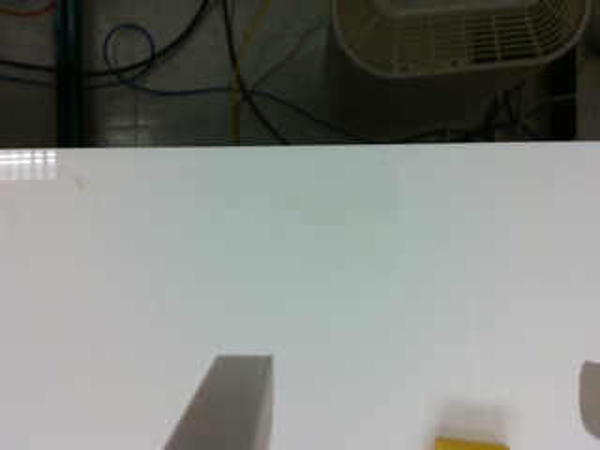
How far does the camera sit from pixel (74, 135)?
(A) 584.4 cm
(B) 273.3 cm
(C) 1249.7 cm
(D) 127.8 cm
D
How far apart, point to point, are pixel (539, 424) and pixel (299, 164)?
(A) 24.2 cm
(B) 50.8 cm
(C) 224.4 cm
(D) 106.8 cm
A
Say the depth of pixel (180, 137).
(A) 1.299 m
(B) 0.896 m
A
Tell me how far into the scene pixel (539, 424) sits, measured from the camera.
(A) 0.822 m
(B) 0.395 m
B
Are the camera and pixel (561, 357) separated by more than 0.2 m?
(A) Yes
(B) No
A
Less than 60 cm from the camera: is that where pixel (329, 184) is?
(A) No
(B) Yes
B
